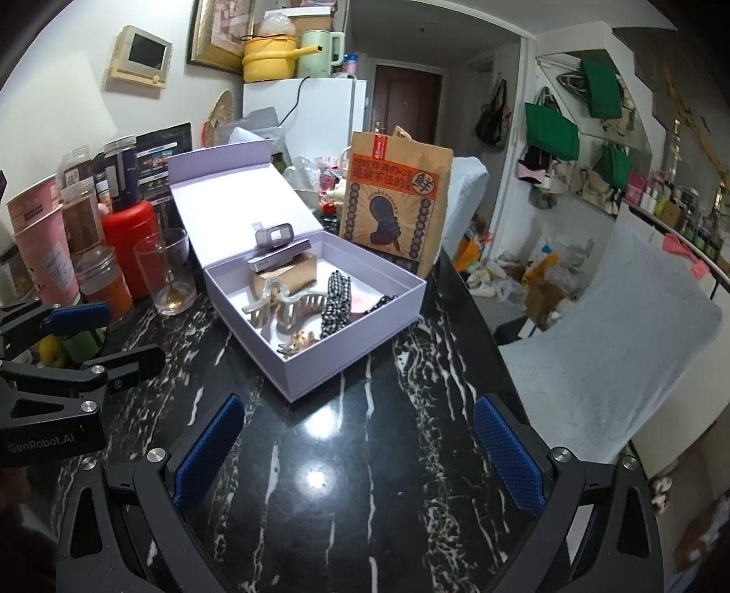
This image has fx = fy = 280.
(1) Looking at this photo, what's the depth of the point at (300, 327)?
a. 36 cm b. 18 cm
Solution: a
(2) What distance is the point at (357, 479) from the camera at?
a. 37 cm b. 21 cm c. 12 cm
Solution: b
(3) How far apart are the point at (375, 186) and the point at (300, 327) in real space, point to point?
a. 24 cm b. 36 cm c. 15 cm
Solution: a
